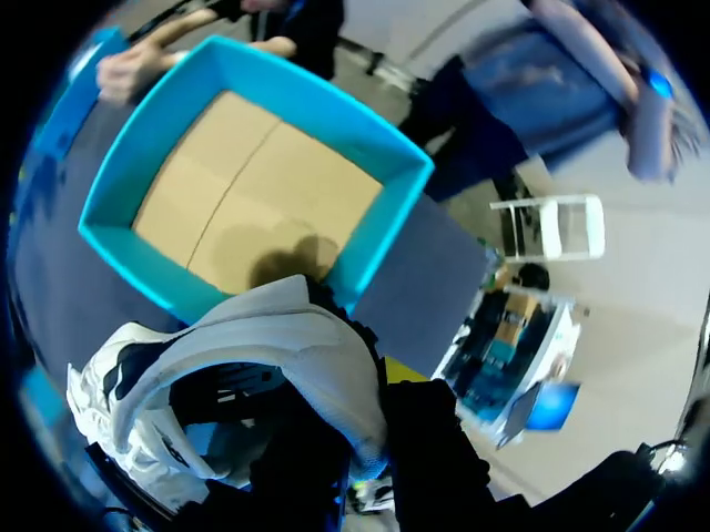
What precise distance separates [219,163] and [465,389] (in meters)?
1.434

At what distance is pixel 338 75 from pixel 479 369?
1.885 m

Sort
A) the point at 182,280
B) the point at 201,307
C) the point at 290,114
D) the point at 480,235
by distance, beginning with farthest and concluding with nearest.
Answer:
1. the point at 480,235
2. the point at 290,114
3. the point at 182,280
4. the point at 201,307

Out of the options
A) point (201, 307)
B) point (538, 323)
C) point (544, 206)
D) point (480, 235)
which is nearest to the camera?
point (201, 307)

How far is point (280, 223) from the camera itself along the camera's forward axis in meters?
0.331

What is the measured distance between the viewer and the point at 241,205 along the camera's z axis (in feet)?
1.001

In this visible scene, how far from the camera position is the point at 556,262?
1.599 meters

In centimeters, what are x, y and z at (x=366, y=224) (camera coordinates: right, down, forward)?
(-0.6, -7.0, 33.7)

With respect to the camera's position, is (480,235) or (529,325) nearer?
(529,325)

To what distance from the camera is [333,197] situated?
35.4 cm

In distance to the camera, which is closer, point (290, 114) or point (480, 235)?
point (290, 114)

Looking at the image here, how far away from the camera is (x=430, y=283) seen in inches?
17.71

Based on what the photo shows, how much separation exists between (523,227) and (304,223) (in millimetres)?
1999

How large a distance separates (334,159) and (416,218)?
0.185 meters

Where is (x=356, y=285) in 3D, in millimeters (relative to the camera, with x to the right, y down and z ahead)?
(-15, 14, 251)

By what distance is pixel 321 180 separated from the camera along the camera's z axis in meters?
0.343

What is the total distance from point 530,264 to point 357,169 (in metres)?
1.967

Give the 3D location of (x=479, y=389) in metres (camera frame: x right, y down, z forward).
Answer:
(0.594, 0.638, 1.058)

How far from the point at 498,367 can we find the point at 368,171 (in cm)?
116.9

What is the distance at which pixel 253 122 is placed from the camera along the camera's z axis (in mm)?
286

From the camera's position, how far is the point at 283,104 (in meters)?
0.260

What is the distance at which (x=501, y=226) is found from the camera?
5.338 ft

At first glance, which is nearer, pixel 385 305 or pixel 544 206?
pixel 385 305
